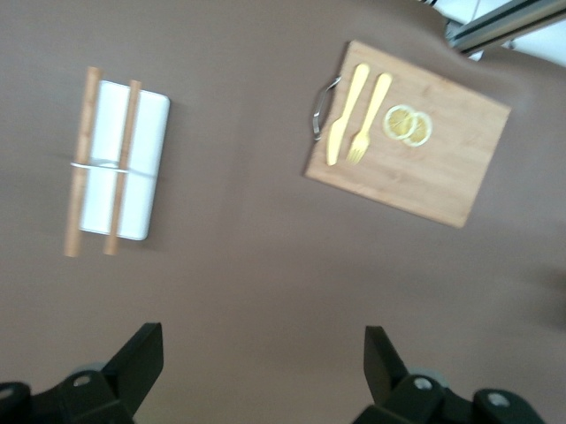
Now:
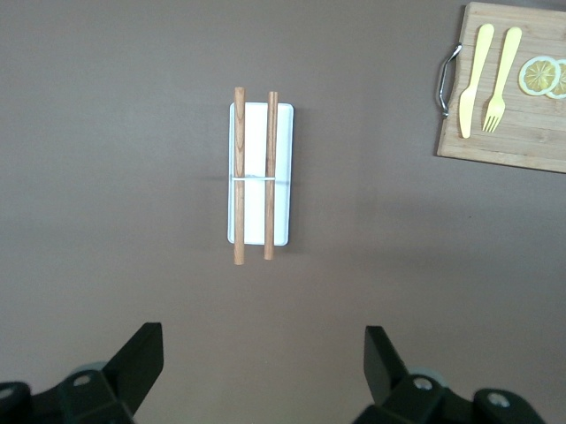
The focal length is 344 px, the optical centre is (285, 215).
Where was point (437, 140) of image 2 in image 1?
[306, 161]
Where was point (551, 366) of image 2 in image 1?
hidden
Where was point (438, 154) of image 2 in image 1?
[305, 175]
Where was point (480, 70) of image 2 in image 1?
[353, 105]
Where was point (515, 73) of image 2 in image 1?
[381, 115]
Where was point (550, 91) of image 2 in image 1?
[407, 137]
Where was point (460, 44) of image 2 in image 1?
[339, 77]
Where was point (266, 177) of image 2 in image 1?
[118, 168]
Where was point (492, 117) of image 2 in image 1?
[356, 150]
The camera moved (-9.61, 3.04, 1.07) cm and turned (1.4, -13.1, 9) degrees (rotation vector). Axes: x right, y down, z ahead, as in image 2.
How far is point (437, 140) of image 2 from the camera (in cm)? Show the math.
In image 1: (306, 161)
Lens distortion: small
With the camera's turn undone = (306, 161) rotated by (-1.4, 13.1, -9) degrees = (378, 159)
Disparity in x = 378 - 437 = -59 px
Pixels from centre = 378 - 285 = 93 px
Depth = (focal length × move right - pixels from centre × move ahead) / disparity = (344 × (-9.61) - 93 × 1.07) / (-59) = (-3305.84 - 99.51) / (-59) = -3405.35 / (-59) = 57.7 cm
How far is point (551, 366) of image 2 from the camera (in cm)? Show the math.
In image 1: hidden, so can't triangulate
Estimated depth ≈ 62.2 cm
